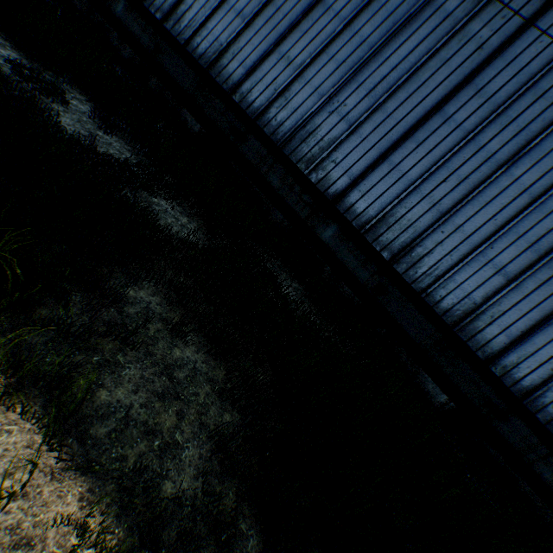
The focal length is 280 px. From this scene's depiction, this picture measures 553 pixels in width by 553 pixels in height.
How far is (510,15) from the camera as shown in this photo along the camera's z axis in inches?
344

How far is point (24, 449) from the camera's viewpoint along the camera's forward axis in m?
1.95

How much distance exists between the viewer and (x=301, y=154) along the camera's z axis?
32.8 feet

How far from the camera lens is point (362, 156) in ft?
31.4

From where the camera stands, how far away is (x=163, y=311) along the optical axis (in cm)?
376

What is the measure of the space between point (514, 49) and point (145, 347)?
13.2 meters

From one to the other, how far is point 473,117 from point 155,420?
11.8m

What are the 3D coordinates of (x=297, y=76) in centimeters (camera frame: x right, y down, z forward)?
(77, -726, 1003)

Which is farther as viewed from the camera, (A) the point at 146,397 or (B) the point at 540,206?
(B) the point at 540,206

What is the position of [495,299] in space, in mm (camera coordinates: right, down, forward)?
(6857, 717, 8656)

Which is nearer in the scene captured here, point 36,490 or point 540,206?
point 36,490

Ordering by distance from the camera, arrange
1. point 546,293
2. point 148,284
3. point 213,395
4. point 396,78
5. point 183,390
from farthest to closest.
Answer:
point 396,78
point 546,293
point 148,284
point 213,395
point 183,390

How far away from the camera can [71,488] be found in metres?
1.98

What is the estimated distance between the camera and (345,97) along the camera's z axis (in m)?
9.70

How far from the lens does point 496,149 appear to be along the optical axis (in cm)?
880

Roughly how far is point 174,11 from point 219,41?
97.2 inches

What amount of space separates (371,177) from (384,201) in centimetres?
95

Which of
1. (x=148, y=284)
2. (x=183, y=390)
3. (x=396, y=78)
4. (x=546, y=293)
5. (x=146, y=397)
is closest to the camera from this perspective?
(x=146, y=397)

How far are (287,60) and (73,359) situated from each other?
11.7 metres

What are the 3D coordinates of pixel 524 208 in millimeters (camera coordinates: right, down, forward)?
(7749, -2116, 8625)

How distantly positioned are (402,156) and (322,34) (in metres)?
5.32

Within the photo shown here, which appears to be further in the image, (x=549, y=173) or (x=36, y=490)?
(x=549, y=173)

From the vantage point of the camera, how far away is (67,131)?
4672mm
